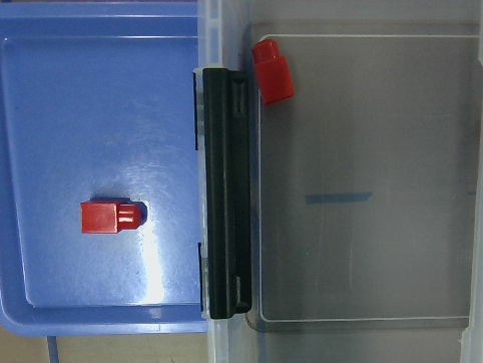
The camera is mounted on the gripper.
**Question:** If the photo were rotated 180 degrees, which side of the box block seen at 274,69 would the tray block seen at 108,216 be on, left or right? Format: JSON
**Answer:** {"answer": "right"}

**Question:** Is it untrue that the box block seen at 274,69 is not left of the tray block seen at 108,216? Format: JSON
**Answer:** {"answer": "no"}

